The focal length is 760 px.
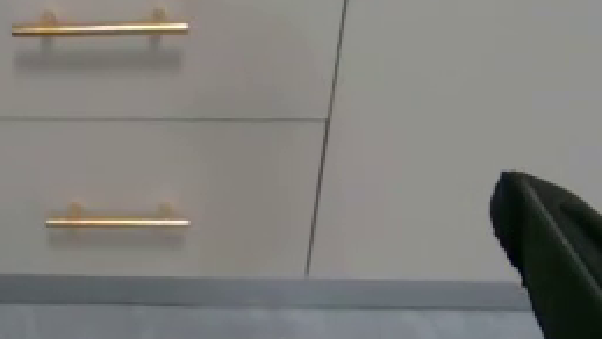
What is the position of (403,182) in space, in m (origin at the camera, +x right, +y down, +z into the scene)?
(0.099, 0.014, 0.806)

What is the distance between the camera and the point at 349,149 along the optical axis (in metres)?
0.771

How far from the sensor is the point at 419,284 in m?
0.981

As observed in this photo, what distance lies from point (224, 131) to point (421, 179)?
8.31 inches

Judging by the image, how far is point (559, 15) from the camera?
2.310 ft

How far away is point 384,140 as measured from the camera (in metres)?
0.767

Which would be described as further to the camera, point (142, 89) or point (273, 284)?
point (273, 284)

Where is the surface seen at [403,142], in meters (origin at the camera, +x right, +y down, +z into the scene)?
(0.095, -0.025, 0.772)

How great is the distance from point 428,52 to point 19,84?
37.2cm

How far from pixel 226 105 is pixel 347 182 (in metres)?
0.158

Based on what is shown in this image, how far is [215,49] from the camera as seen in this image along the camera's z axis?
0.680 metres

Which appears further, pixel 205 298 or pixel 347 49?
pixel 205 298

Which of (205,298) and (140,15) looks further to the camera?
(205,298)

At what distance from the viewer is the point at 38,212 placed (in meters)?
0.781

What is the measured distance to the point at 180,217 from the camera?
0.804 m

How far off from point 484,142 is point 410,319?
0.307m

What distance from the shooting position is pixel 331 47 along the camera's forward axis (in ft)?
2.274

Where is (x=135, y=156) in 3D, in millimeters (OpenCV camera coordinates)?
(-166, -13, 745)

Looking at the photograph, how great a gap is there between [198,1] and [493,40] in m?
0.261

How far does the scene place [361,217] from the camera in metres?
0.831

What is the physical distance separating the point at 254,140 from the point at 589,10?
307mm
